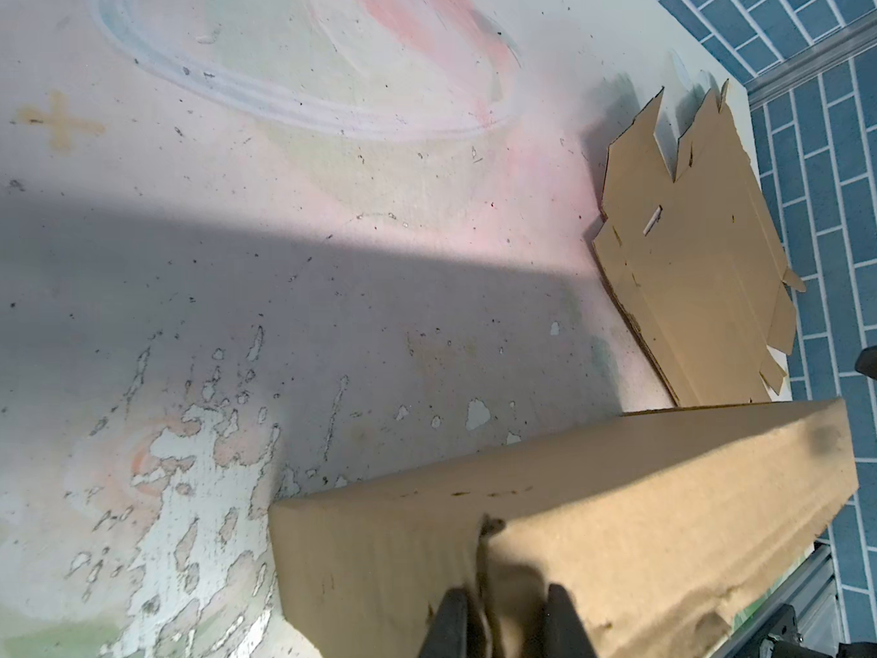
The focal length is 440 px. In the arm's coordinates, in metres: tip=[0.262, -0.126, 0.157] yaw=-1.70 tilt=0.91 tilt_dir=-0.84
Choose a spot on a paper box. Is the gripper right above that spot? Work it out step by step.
Paper box: at (637, 500)
Where the gripper would land: (496, 606)
Error right in the picture ≈ 0.046 m
Error up in the picture ≈ 0.017 m
Picture right, in the arm's axes = (cos(yaw), sin(yaw)) = (cos(-1.70), sin(-1.70)) = (-0.129, -0.992)
Picture up, in the arm's axes = (-sin(yaw), cos(yaw)) = (0.992, -0.129)
Move = error right × picture right + error up × picture up = 0.046 × (-0.129, -0.992) + 0.017 × (0.992, -0.129) = (0.011, -0.048) m
Target = tip + move = (0.262, -0.126) + (0.011, -0.048) = (0.273, -0.174) m
Distance to move = √(0.011² + (-0.048)²) = 0.049 m
Lined up (within 0.02 m)? 0.049 ≥ 0.02, so no
